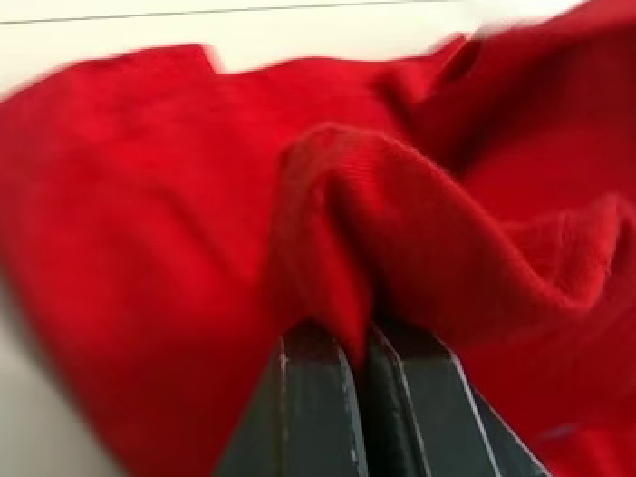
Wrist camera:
What depth does the camera see pixel (557,247) at? Report lengths in centimeters. Number only.
10.0
How far does pixel (557,247) sit from pixel (341,280)? Report lengths in centimeters. Number only.
3.6
Estimate the distance from the camera to pixel (424,272). Report lengths in centimeters. Number only.
8.3
Determine whether pixel (207,64) is positioned farther from the camera than pixel (341,280). Write 1 for yes and 0 for no.
1
How far away does pixel (455,260) sit from the point where this was shot? Report lengths in centimeters. Number only.
8.3
Based on this photo, what's the distance between pixel (298,396) and pixel (424,272)? Report lengths in centimeters. Number only.
2.3
